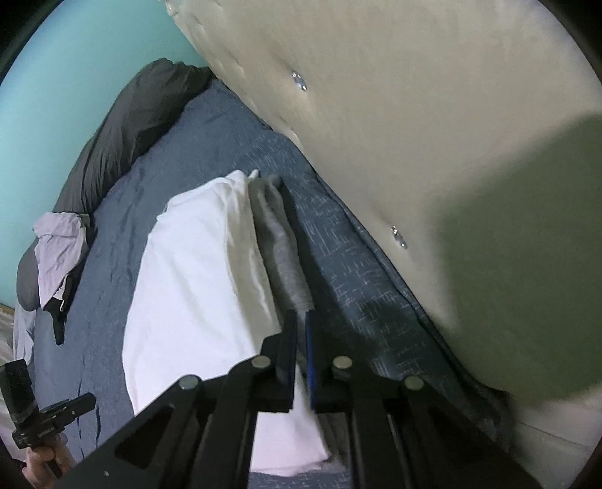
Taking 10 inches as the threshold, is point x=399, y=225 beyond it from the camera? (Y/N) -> N
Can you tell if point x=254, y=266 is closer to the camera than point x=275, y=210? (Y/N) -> Y
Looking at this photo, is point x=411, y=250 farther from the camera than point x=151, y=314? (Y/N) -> N
